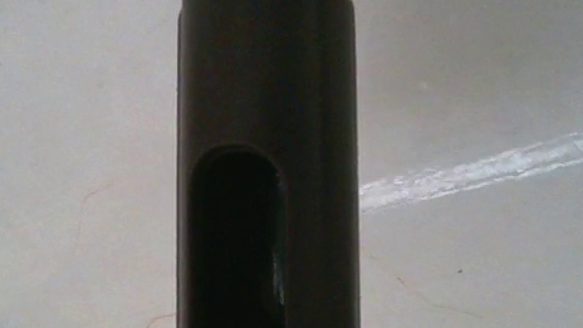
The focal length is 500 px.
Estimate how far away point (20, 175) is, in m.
0.222
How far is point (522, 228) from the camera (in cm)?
14.9
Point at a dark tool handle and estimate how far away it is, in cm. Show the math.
Position in the image: (268, 78)
Opposite edges: (177, 216), (358, 216)
Size in pixels = 358 - 177 = 181 px
True size ≈ 2.2 cm
Distance from the camera = focal length · true size / size in pixels = 500 · 2.2 / 181 = 6.1 cm
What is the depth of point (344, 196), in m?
0.060
